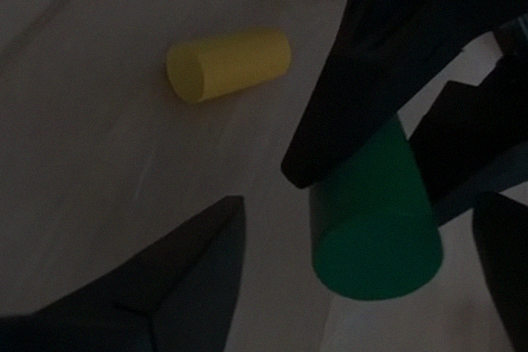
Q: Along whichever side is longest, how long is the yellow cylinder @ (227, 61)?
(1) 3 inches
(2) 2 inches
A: (1) 3 inches
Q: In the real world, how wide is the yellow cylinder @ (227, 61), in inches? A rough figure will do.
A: 1 inch
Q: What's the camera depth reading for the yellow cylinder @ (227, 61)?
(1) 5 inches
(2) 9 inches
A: (2) 9 inches
